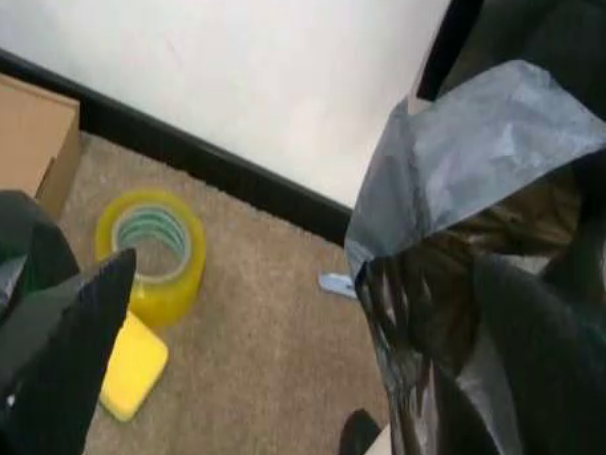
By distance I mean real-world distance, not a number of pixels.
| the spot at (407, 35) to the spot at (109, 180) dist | 38 cm. |
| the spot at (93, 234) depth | 50 cm. |
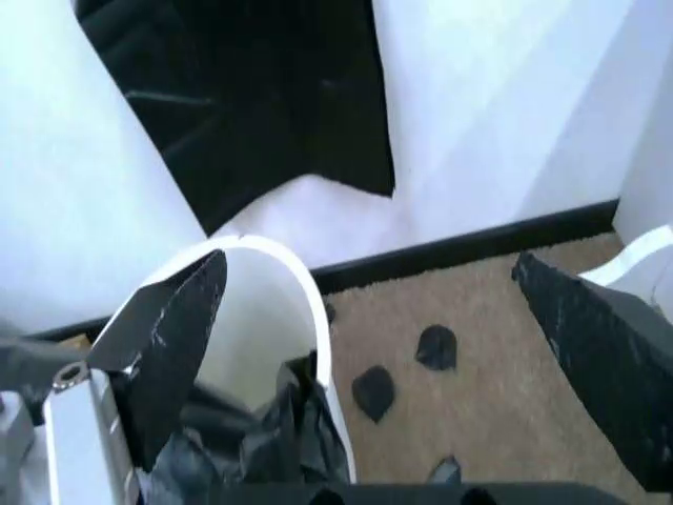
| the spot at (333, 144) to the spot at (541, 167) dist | 32 cm. |
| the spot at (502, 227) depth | 57 cm. |
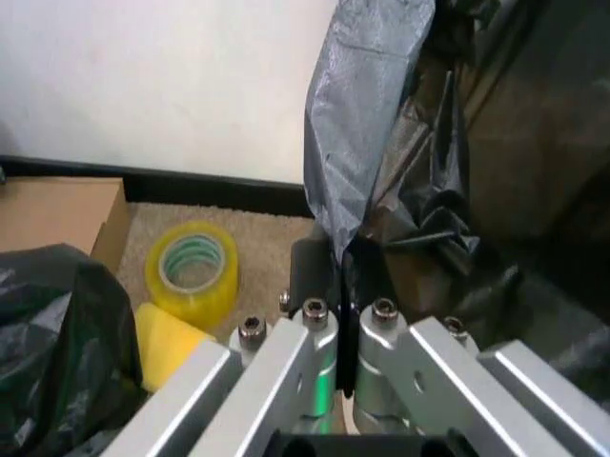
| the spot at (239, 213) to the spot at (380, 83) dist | 47 cm. |
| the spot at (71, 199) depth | 44 cm. |
